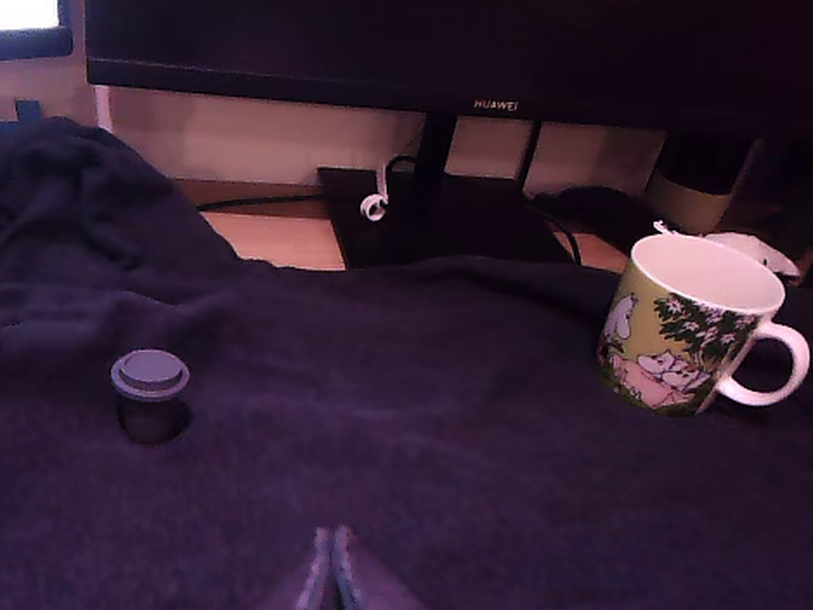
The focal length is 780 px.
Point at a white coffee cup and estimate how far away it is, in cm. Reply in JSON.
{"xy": [695, 326], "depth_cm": 41.8}
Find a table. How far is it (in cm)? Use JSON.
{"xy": [467, 479], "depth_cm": 38.9}
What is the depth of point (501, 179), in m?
0.71
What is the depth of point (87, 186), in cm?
48.5
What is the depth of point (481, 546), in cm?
35.7
